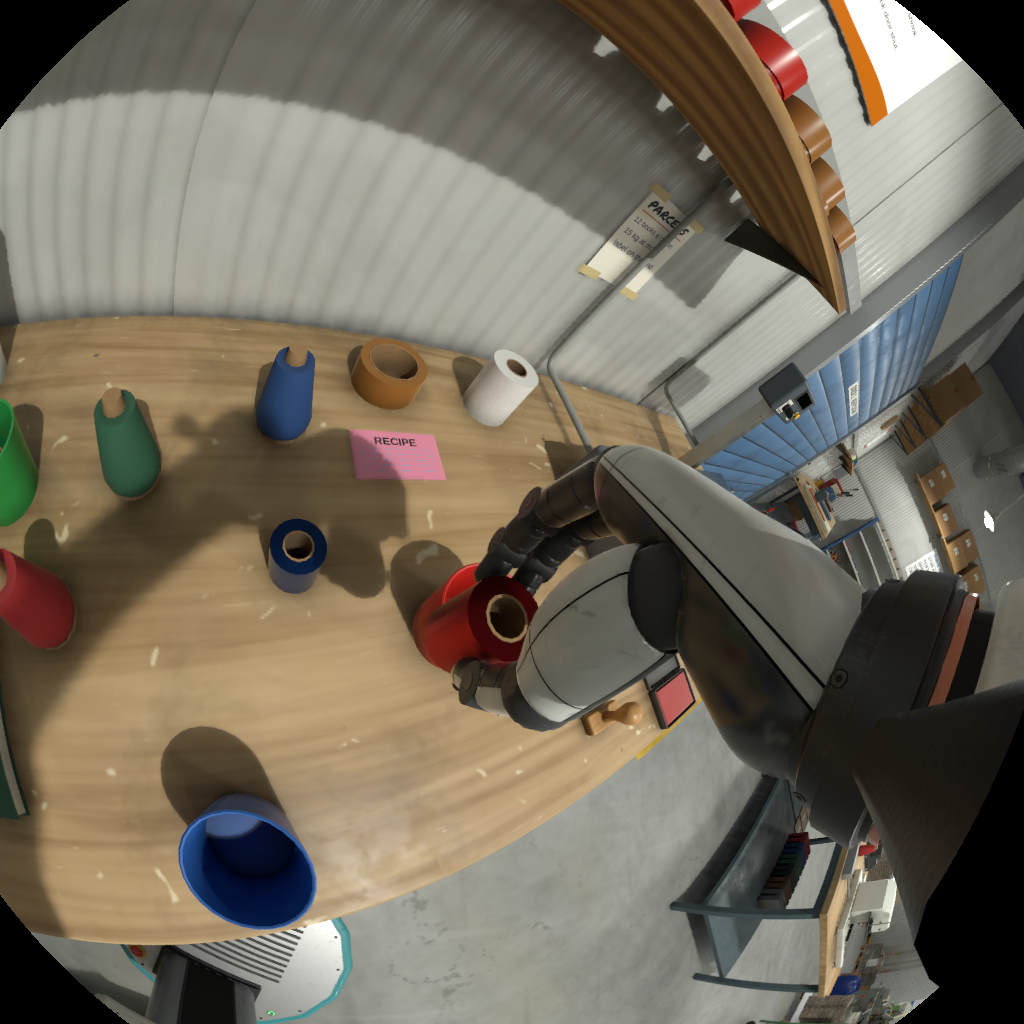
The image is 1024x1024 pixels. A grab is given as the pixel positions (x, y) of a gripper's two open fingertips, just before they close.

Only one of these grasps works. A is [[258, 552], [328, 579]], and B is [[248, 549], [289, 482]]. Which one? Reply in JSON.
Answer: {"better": "A", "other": "misses"}

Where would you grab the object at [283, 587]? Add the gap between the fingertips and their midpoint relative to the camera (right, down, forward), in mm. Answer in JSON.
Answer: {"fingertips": [[259, 548], [331, 568]], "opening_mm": 74, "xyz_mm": [-205, 44, 323]}

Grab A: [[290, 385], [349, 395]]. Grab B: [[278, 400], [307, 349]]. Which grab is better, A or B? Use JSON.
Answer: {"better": "B", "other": "finger_hits_object"}

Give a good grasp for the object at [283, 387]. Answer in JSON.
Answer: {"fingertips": [[262, 371], [322, 382]]}

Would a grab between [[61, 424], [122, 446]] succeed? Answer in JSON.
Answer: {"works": false, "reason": "slips"}

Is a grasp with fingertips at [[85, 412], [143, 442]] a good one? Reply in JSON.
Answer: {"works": true}

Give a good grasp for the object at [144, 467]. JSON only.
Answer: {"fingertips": [[96, 456], [141, 390]]}

